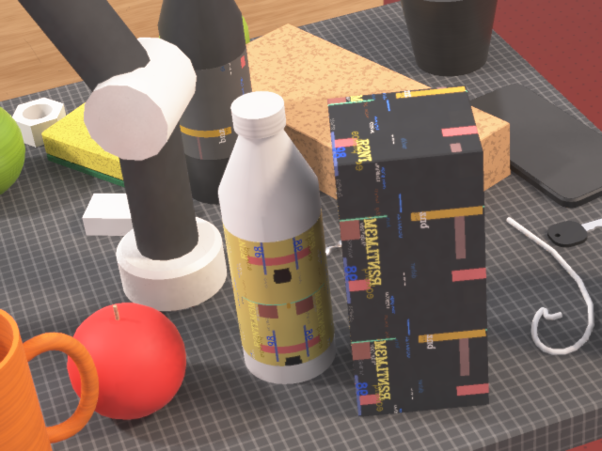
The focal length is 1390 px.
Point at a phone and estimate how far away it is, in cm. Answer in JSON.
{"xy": [547, 145], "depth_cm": 104.5}
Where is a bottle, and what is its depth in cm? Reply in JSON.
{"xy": [276, 247], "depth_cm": 80.7}
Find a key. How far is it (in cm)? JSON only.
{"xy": [571, 232], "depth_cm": 96.3}
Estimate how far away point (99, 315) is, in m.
0.84
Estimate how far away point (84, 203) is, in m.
1.05
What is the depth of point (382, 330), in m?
0.80
